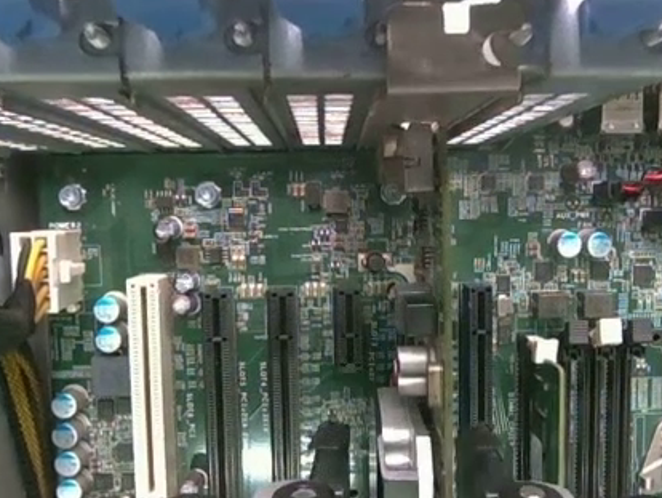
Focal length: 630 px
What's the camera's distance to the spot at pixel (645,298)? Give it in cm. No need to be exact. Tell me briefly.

21 cm, roughly.

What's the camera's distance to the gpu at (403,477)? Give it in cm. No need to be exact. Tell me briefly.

13 cm, roughly.

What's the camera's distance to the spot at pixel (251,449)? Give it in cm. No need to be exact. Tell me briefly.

21 cm, roughly.

